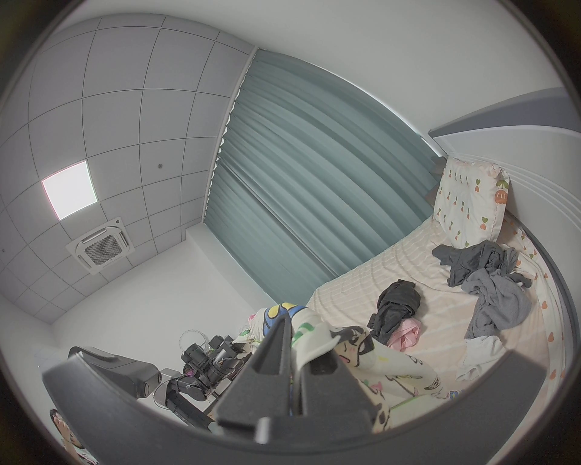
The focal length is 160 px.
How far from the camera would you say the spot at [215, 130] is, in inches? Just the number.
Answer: 73.9
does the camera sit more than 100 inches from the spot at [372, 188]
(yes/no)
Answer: no
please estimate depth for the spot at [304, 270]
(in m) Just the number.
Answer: 2.232
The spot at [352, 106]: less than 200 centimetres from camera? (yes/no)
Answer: yes
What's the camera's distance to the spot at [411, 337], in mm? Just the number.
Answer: 414
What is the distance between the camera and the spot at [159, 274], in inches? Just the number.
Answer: 99.5
